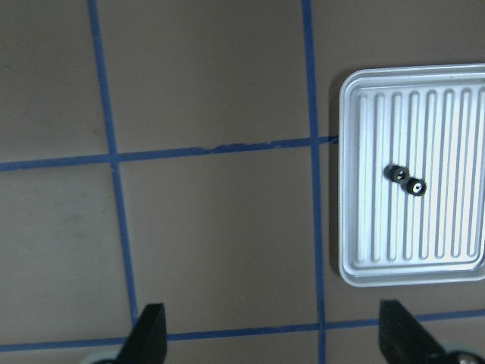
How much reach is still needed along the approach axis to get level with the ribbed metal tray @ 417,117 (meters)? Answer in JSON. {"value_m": 0.267}
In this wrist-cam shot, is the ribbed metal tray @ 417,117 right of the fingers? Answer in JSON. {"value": true}
